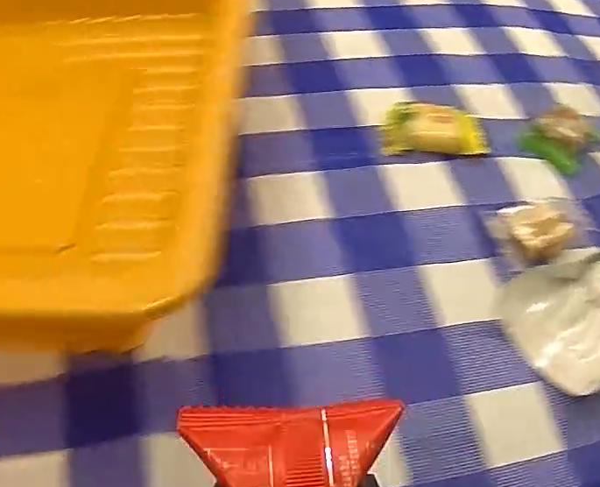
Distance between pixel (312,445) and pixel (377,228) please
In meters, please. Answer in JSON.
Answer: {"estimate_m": 0.136}
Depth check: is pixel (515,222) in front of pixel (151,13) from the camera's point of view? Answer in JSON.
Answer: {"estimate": true}
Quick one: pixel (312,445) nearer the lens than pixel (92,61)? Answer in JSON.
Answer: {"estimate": true}
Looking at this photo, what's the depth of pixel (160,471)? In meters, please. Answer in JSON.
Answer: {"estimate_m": 0.187}
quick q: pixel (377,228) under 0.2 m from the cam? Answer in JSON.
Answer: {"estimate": false}
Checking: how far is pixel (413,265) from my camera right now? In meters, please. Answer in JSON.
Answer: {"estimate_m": 0.245}
